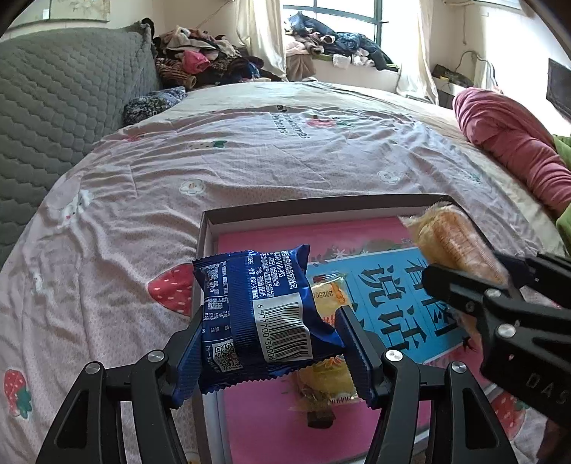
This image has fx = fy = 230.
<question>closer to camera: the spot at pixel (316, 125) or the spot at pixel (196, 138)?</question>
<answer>Going with the spot at pixel (196, 138).</answer>
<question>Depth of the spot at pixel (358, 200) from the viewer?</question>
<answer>Roughly 23.9 centimeters from the viewpoint.</answer>
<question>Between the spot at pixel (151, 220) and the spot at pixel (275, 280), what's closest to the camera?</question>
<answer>The spot at pixel (275, 280) sits closer.</answer>
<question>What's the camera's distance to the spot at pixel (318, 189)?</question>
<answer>The depth is 28.7 centimeters.</answer>
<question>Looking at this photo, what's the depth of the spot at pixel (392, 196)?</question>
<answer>About 24.3 centimeters from the camera.</answer>
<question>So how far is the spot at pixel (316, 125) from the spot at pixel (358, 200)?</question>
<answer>Around 31.2 centimeters.</answer>
